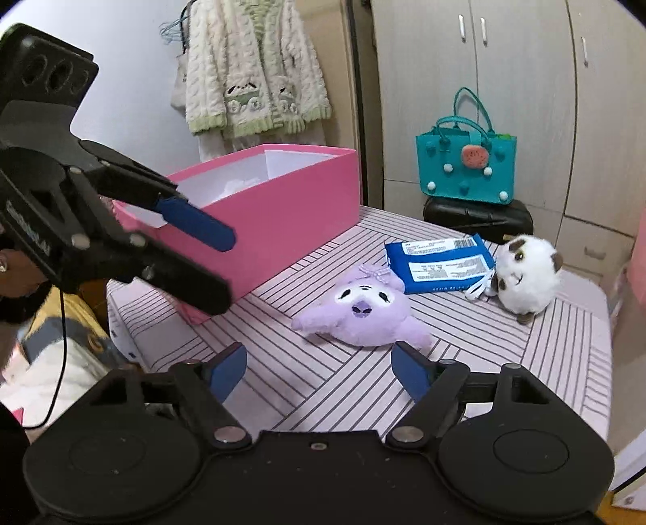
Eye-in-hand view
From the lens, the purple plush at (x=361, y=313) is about 22.5 centimeters away.
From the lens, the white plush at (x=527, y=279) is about 21.2 centimeters away.
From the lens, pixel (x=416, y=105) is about 84.7 centimeters away.
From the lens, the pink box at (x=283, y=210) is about 30.8 centimeters away.
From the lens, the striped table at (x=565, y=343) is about 20.3 centimeters away.
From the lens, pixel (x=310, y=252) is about 37.0 centimeters away.
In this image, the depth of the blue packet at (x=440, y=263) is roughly 30.5 centimeters.
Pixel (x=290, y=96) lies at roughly 97.4 centimeters from the camera.
